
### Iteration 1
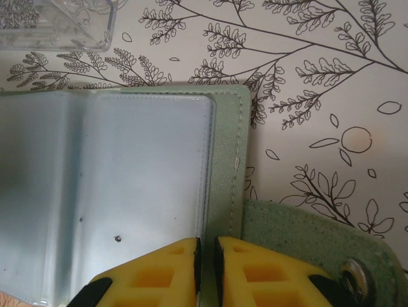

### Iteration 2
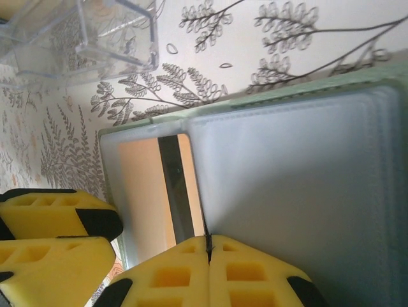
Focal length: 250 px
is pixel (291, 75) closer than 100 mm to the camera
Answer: Yes
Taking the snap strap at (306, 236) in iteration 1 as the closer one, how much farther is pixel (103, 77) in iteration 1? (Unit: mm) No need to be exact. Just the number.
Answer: 39
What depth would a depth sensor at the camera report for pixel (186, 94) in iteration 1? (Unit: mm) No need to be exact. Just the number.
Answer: 100
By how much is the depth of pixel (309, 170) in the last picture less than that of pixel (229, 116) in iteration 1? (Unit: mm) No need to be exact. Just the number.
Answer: 25
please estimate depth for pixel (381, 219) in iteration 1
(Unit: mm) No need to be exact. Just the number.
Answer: 79
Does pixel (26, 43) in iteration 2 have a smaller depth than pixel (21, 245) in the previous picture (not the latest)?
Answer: No
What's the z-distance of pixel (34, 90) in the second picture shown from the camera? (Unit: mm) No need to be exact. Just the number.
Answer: 237
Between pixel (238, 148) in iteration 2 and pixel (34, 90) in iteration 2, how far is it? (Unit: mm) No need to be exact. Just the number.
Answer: 241
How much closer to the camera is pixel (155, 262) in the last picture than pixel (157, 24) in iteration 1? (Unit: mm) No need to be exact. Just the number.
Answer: 40
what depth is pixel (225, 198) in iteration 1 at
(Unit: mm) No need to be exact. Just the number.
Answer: 91
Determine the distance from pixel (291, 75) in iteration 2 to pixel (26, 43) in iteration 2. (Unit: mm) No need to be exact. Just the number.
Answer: 170
